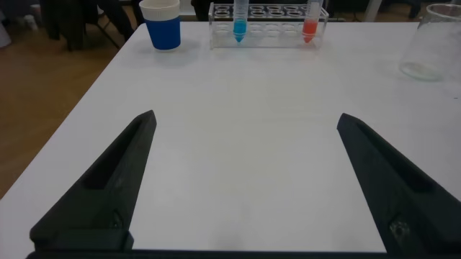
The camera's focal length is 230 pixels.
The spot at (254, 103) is 0.0 cm above the table.
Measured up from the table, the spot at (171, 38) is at 2.8 cm.
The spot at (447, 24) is 9.5 cm above the table.
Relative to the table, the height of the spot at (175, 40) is 2.2 cm.
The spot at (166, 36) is 3.4 cm above the table.
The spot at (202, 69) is 0.0 cm above the table.
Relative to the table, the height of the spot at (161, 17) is 7.3 cm.
